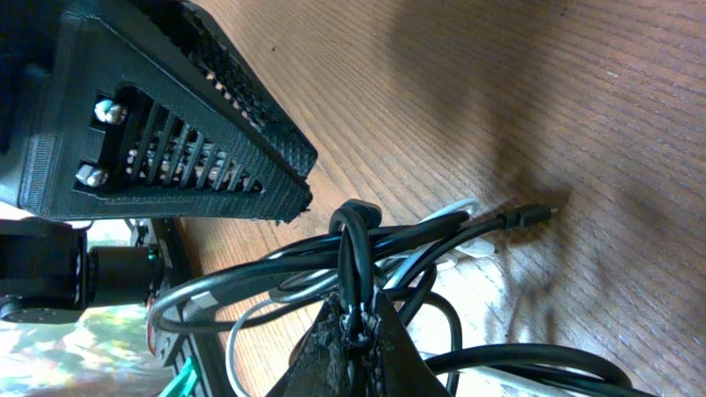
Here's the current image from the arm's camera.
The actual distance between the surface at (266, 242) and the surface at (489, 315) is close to 192 mm.
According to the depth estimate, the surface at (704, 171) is 120 mm from the camera.
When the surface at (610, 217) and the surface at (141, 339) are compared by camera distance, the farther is the surface at (141, 339).
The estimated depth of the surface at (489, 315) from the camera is 164 mm.
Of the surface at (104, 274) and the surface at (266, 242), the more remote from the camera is the surface at (104, 274).
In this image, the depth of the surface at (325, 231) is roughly 249 mm.
